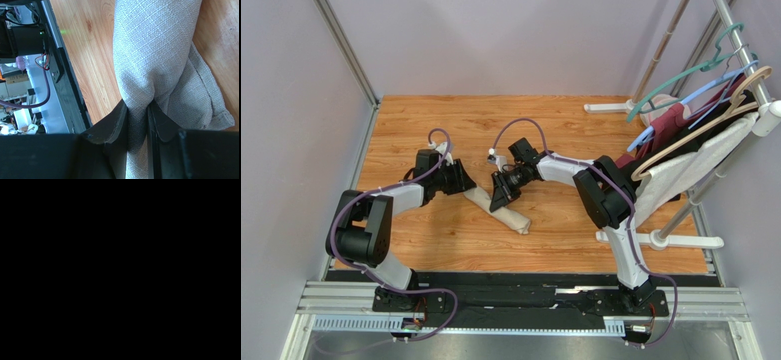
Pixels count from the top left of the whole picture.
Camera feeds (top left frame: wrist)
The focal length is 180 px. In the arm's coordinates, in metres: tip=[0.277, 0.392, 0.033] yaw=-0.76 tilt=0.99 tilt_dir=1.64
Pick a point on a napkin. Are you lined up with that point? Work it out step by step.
Napkin: pixel (153, 36)
Going straight down, the gripper lands at: (152, 96)
Error right in the image ≈ 0.033 m
Error up in the image ≈ 0.054 m
Image right, in the arm's axes = (cos(yaw), sin(yaw)) = (cos(-0.76), sin(-0.76)) = (0.725, -0.689)
Image up, in the arm's axes = (-sin(yaw), cos(yaw)) = (0.689, 0.725)
Move = error right × image right + error up × image up = 0.033 × (0.725, -0.689) + 0.054 × (0.689, 0.725) = (0.061, 0.016) m
Goal = tip + move = (0.277, 0.392) + (0.061, 0.016) = (0.338, 0.408) m
Distance to move = √(0.061² + 0.016²) = 0.063 m
Lined up (within 0.02 m)? 0.063 ≥ 0.02, so no
